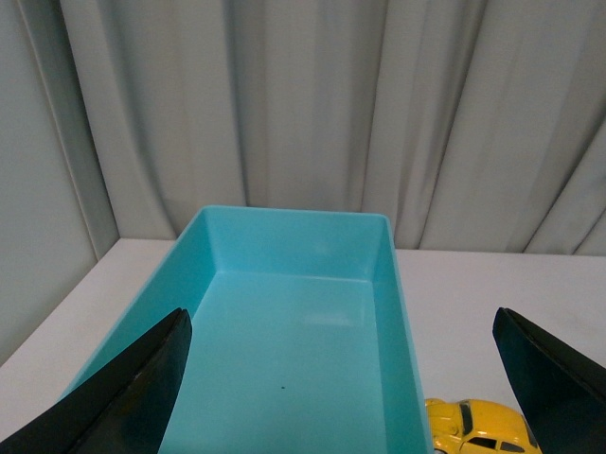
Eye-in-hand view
Measure the gap from the fingertips to the yellow beetle toy @ <477, 427>. Use centimetres. Use a full sentence.
=> The gap from the gripper tips to the yellow beetle toy @ <477, 427> is around 27.1 cm.
